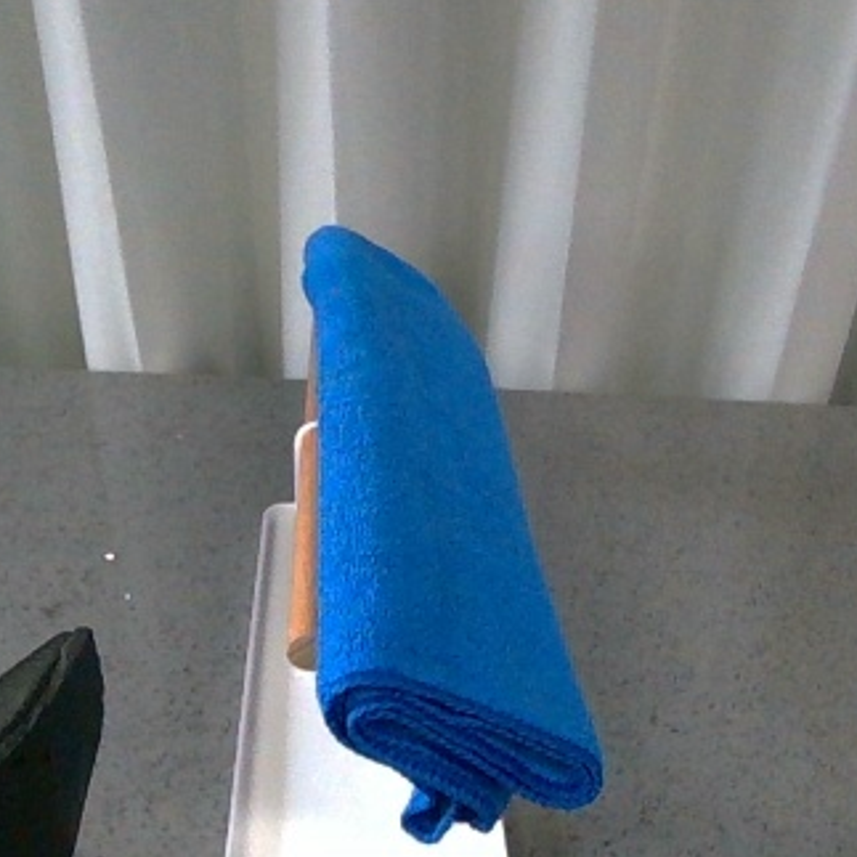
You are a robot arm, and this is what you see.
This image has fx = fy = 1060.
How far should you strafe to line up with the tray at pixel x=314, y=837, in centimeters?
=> About 5.2 cm left.
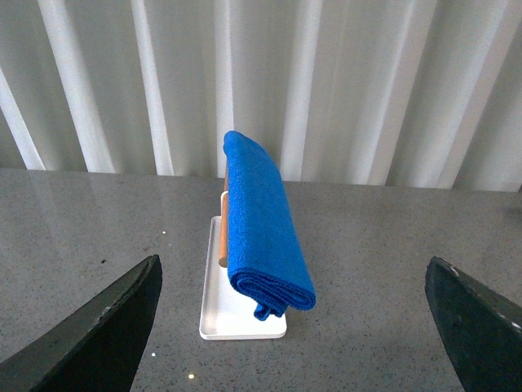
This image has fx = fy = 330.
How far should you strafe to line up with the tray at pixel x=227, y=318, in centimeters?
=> About 5.2 cm left.
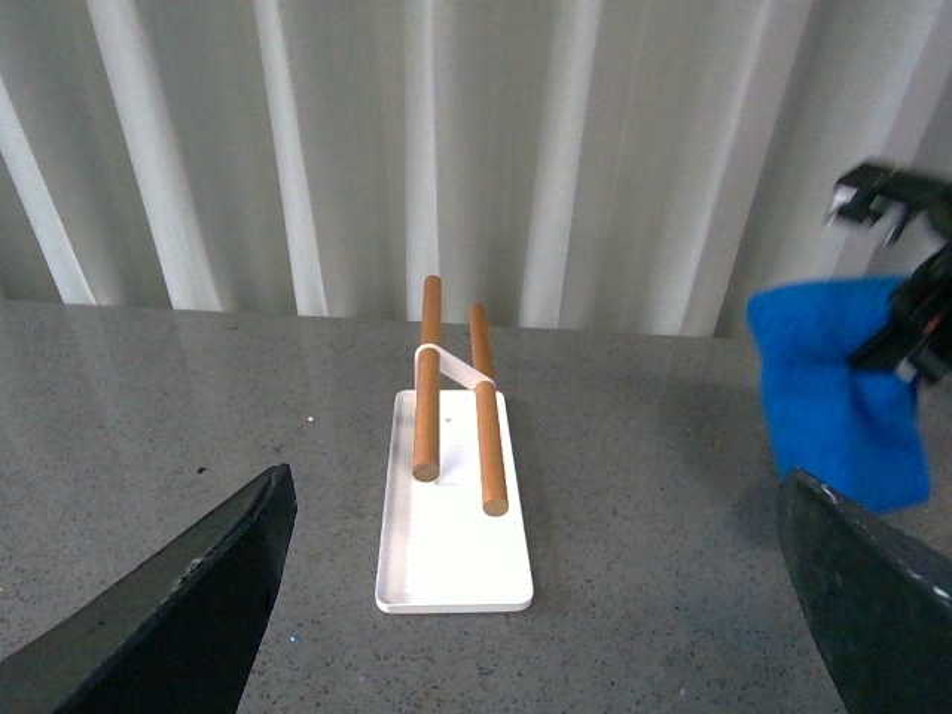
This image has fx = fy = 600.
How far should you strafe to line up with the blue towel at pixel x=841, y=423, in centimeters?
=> About 22.2 cm right.
